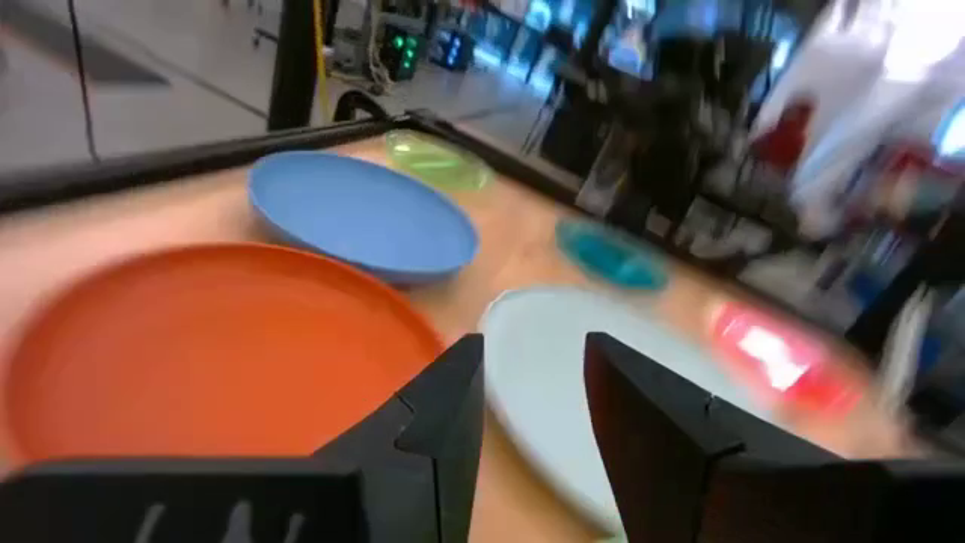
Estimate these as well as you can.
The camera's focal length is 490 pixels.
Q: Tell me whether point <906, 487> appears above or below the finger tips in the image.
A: Below
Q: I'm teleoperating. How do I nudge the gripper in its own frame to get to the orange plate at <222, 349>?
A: Left by 150 millimetres, then down by 68 millimetres, then forward by 131 millimetres
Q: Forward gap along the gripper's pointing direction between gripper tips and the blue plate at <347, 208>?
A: 345 millimetres
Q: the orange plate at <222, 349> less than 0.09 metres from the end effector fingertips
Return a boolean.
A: False
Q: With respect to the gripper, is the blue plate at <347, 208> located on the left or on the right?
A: Left
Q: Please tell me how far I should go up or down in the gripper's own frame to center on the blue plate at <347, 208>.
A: Down by 39 millimetres
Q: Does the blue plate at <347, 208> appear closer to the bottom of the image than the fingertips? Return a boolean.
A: False
